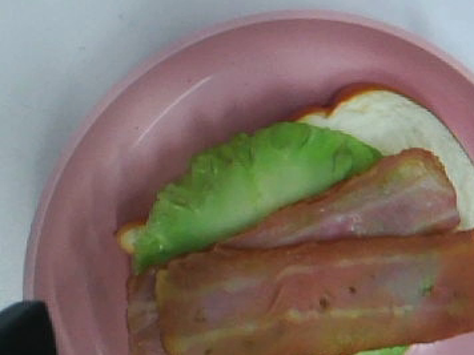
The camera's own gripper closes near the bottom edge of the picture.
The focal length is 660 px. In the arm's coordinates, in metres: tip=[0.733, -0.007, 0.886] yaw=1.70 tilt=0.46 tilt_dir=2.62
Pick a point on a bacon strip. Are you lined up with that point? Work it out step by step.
Bacon strip: at (237, 307)
Spot straight below the gripper: (215, 257)
Offset right in the picture ~ 0.009 m
Offset up in the picture ~ -0.018 m
Picture right, in the arm's axes = (cos(yaw), sin(yaw)) = (cos(1.70), sin(1.70)) = (-0.129, 0.992)
Picture up, in the arm's axes = (-sin(yaw), cos(yaw)) = (-0.992, -0.129)
Move = offset right * picture right + offset up * picture up = 0.009 * (-0.129, 0.992) + (-0.018) * (-0.992, -0.129) = (0.017, 0.011) m
Goal = tip + move = (0.733, -0.007) + (0.017, 0.011) = (0.750, 0.004) m
Distance to move = sqrt(0.017**2 + 0.011**2) = 0.02025 m
Lined up (within 0.02 m)? 0.02025 >= 0.02, so no
